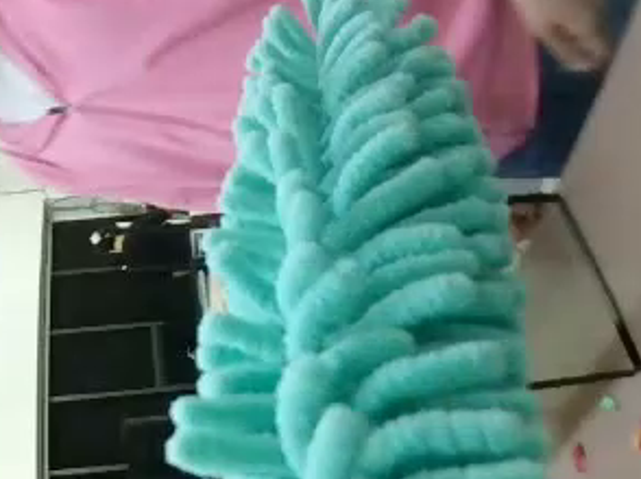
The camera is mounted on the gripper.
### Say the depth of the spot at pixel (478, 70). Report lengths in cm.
78.0 cm

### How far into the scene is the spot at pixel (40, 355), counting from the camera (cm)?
424.0 cm

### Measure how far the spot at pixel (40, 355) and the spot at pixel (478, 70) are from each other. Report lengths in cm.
395.5 cm

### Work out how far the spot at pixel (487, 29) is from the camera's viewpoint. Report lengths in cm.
76.7 cm

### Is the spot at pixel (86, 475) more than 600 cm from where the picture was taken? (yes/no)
No

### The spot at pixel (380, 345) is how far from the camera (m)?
0.116 m

